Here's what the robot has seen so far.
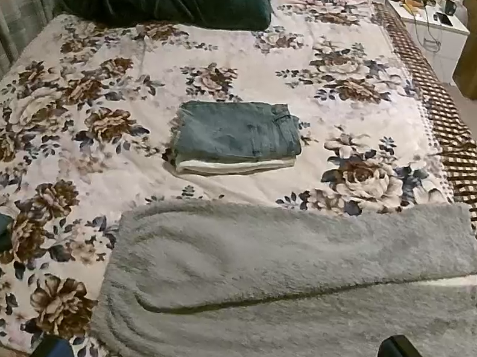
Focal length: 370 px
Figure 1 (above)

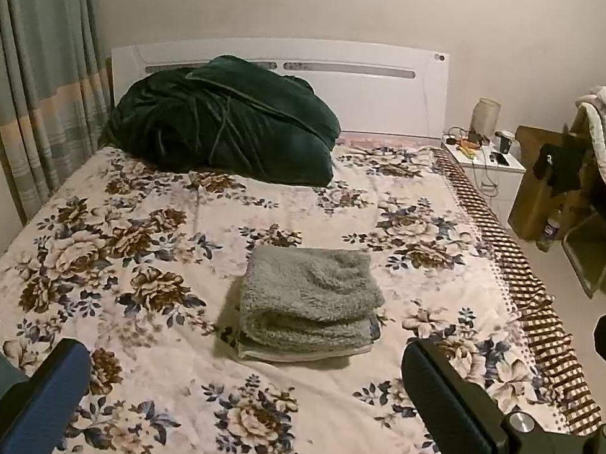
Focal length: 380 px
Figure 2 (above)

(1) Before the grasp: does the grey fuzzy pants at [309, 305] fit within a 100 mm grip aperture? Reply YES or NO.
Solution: NO.
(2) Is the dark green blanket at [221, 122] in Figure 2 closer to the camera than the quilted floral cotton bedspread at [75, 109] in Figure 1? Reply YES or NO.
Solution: NO.
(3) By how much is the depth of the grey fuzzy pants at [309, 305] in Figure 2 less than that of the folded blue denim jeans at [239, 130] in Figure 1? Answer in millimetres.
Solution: 154 mm.
